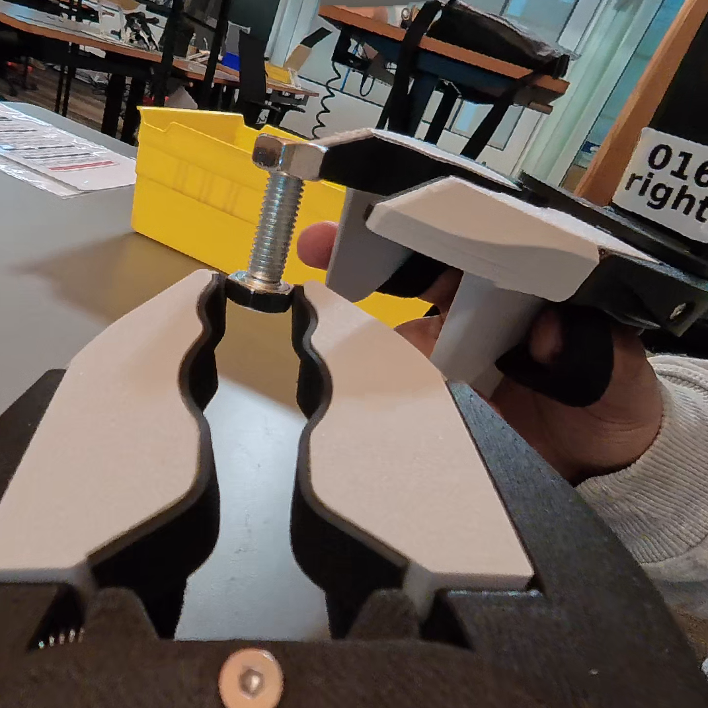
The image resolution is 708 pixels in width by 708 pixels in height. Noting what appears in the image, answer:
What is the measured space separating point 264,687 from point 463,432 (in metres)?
0.047

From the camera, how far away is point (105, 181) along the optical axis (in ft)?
1.717

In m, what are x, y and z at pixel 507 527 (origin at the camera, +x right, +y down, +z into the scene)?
(0.018, 0.022, 0.074)

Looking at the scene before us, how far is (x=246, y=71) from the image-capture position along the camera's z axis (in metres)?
3.243

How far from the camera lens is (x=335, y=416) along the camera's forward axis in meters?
0.087

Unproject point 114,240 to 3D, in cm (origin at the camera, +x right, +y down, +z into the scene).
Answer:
(-20.3, -9.5, 40.8)

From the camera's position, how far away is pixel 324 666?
5.3cm

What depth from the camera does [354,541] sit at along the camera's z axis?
70mm

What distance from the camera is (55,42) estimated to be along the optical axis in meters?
1.998

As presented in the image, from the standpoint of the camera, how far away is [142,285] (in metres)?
0.361

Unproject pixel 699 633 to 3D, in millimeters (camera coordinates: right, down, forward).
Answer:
(287, 239, 544)

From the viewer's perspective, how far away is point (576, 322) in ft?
0.541

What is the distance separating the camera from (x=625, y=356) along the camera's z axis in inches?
7.65
